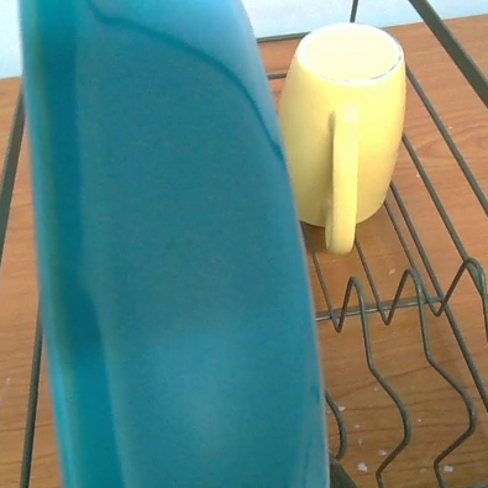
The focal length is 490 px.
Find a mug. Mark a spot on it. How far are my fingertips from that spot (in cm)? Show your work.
Where the fingertips would meet: pixel (238, 454), depth ≈ 9.6 cm
Mug: pixel (345, 88), depth ≈ 25.1 cm
Ahead = object depth − fingertip depth = 25.1 − 9.6 = 15.5 cm
Right of the fingertips ≈ 5.8 cm
Down from the fingertips ≈ -13.7 cm
Straight-line distance = √(ahead² + right² + down²) = √(15.5² + 5.8² + (-13.7)²) = 21.5 cm
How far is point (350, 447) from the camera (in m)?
0.264
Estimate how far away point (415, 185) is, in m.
0.371
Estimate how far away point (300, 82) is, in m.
0.265
